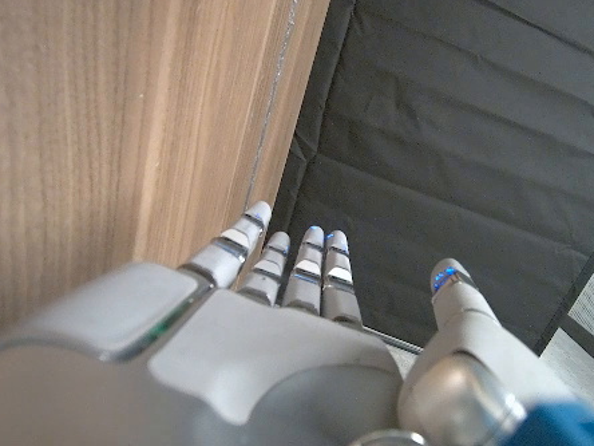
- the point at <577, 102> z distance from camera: 578 millimeters
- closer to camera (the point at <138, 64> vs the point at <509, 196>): the point at <138, 64>
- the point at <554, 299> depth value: 690 millimeters
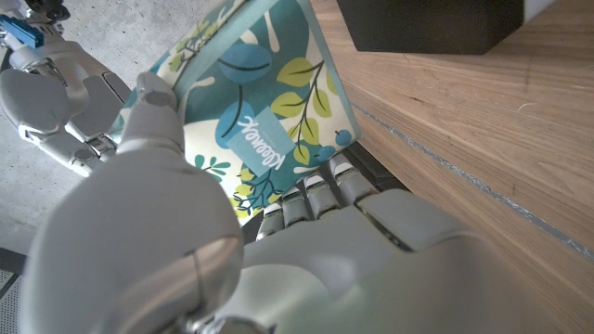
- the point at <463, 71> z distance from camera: 243 millimeters
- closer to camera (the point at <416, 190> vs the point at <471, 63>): the point at <471, 63>
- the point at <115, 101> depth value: 249 millimeters
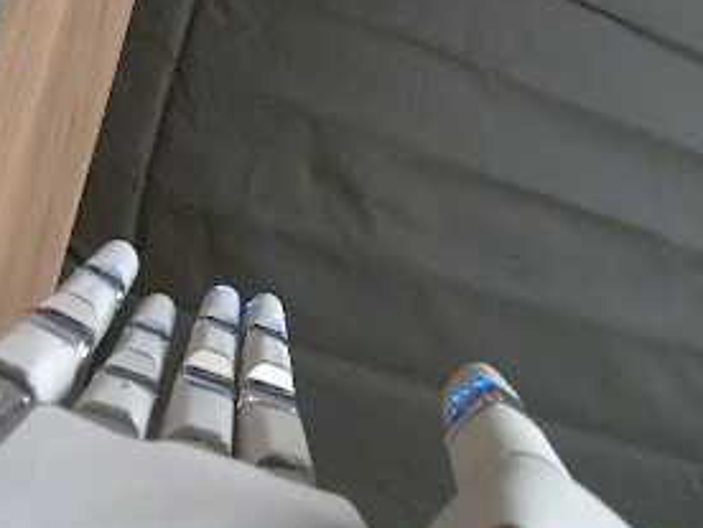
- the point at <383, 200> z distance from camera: 569 millimeters
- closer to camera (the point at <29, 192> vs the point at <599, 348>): the point at <29, 192>
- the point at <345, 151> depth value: 558 millimeters
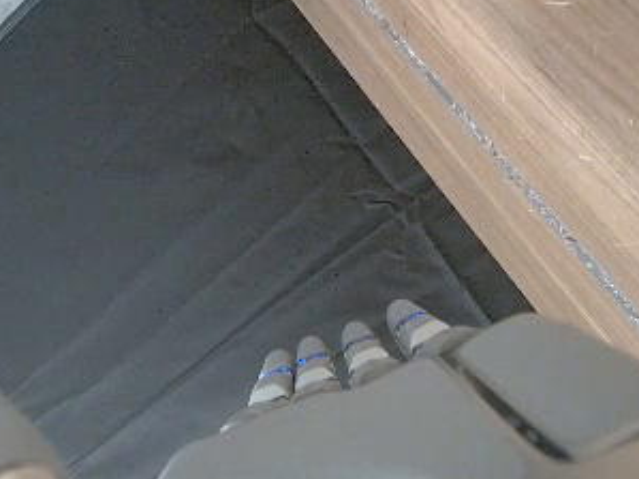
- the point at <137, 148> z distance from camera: 813 millimeters
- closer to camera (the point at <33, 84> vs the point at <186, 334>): the point at <186, 334>
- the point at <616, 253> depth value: 307 millimeters
